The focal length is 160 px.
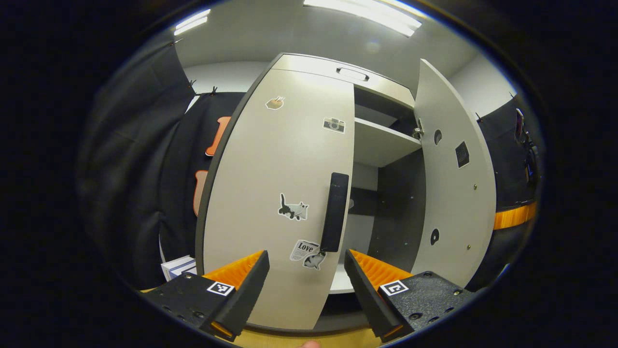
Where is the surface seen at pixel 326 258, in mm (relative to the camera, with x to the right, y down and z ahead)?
(35, 174, 247)

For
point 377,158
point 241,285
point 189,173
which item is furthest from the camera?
point 189,173

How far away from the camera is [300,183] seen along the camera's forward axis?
0.906 feet

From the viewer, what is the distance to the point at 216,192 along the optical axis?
250mm

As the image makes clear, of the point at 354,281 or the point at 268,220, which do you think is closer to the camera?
the point at 354,281

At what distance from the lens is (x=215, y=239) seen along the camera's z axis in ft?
0.741

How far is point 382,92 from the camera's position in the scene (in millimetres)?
391

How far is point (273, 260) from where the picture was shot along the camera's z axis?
0.766ft

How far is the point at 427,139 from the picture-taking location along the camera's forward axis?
0.326 meters

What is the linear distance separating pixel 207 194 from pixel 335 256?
0.274 metres

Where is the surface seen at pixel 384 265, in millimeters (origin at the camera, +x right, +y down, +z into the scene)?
(63, 83, 95)

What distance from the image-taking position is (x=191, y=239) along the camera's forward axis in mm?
652

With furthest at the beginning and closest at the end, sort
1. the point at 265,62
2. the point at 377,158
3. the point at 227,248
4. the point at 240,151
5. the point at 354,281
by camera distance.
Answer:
the point at 265,62 → the point at 377,158 → the point at 240,151 → the point at 227,248 → the point at 354,281

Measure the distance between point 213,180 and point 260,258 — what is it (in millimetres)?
203

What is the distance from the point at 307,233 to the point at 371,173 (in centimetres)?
46.1

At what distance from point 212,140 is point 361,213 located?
912 millimetres

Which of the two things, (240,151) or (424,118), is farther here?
(424,118)

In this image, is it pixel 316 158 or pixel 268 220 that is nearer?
pixel 268 220

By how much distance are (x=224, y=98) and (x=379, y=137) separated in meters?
1.090

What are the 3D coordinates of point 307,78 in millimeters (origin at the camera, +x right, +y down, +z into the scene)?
(0, -323, 366)

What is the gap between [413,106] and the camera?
0.395m

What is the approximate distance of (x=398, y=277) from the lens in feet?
0.237

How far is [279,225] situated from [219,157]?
0.187m
